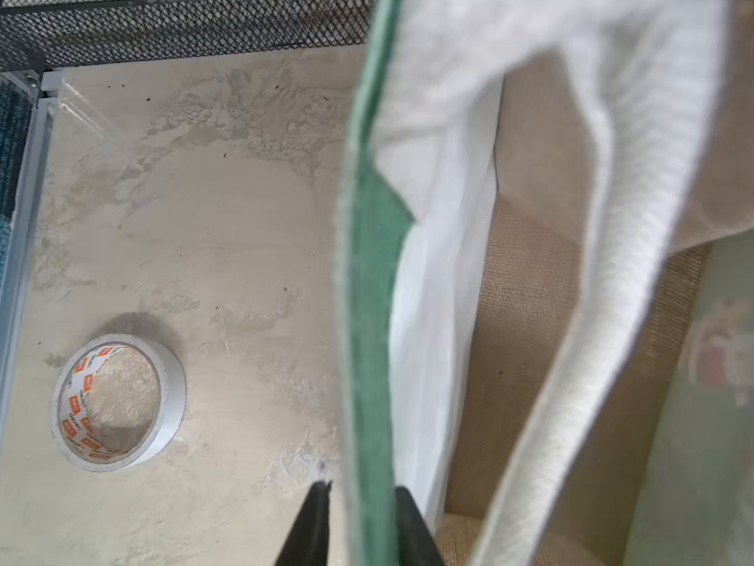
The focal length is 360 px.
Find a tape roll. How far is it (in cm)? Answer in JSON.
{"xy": [82, 447], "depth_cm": 26.2}
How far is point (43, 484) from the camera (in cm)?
27.7
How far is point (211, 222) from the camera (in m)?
0.31
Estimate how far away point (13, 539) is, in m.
0.27
